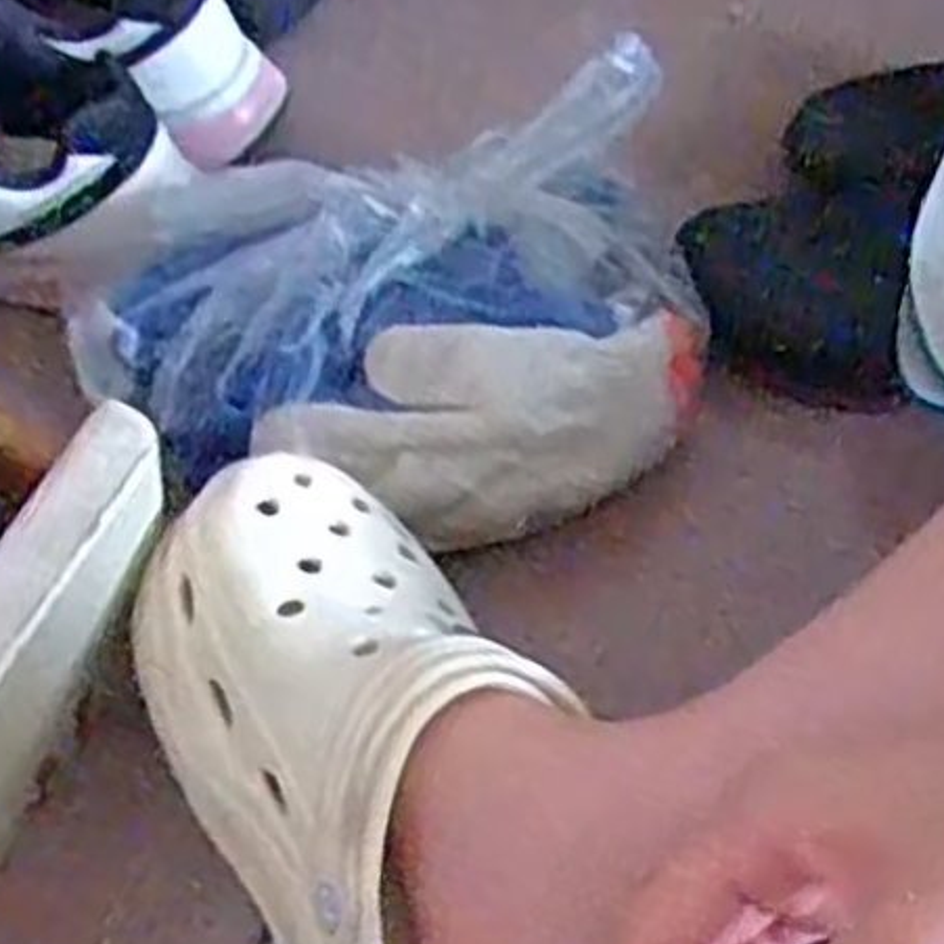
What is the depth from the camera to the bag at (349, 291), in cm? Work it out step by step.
Edges: (92, 403), (651, 214)
Actual span parallel to the image plane ≈ 22.7 cm
Span in pixels = √((651 − 92)² + (403 − 214)²) = 590 px
Focal length ≈ 1440 px
Depth = focal length × actual span ÷ span in pixels = 1440 × 22.7 ÷ 590 = 55.4 cm
